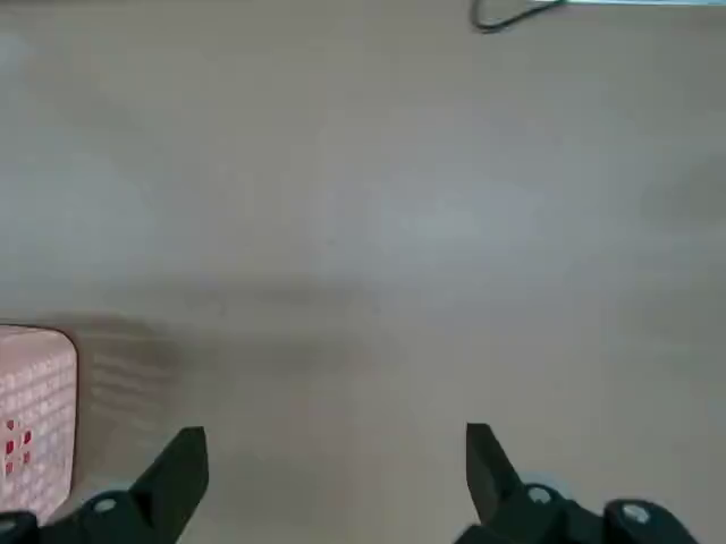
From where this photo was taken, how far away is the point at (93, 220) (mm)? Around 557 millimetres.
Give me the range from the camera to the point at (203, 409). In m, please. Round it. Around 0.57 metres.
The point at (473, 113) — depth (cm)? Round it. Around 53 centimetres.
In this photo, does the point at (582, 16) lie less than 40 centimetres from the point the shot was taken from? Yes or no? No.
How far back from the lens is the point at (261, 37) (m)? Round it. Around 0.54 metres.
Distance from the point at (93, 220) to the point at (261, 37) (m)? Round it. Around 0.31 metres.
